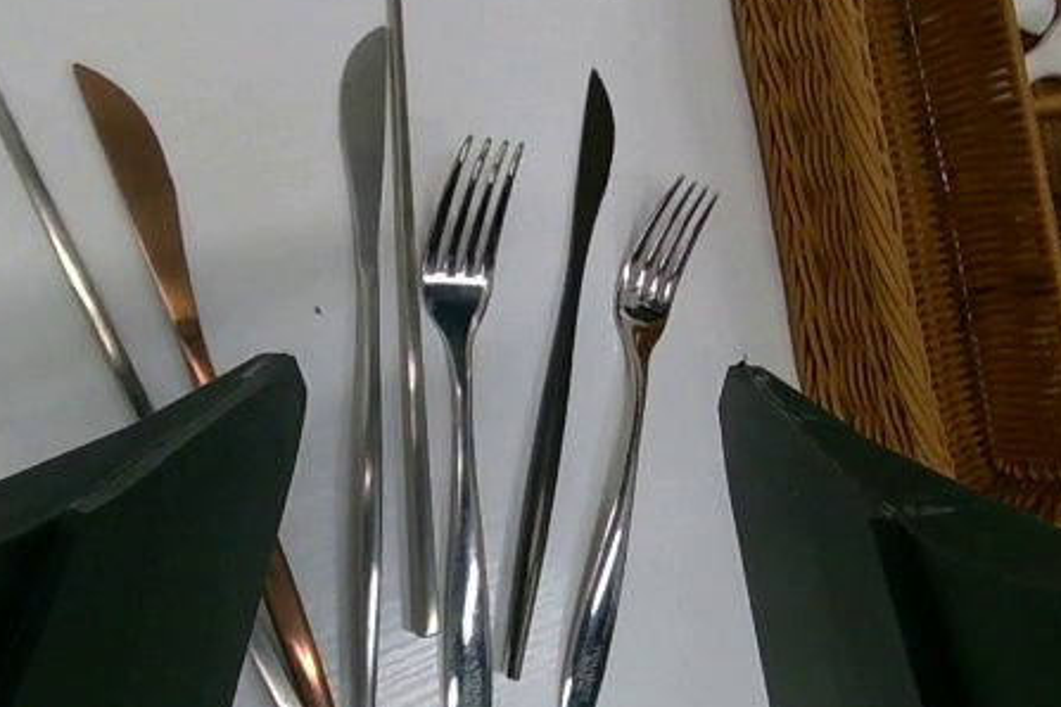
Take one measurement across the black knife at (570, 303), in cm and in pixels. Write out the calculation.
True span ≈ 20.6 cm
Endpoints: (511, 676), (605, 88)
Span in pixels = sqrt((605 - 511)^2 + (676 - 88)^2) = 595 px
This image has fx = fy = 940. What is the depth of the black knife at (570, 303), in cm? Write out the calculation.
Distance from the camera = focal length * true span / span in pixels = 940 * 20.6 / 595 = 32.5 cm
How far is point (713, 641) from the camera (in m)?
0.350
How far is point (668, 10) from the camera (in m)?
0.372
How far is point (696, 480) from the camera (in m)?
0.354
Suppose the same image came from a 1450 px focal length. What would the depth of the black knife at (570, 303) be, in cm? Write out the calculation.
Distance from the camera = focal length * true span / span in pixels = 1450 * 20.6 / 595 = 50.2 cm
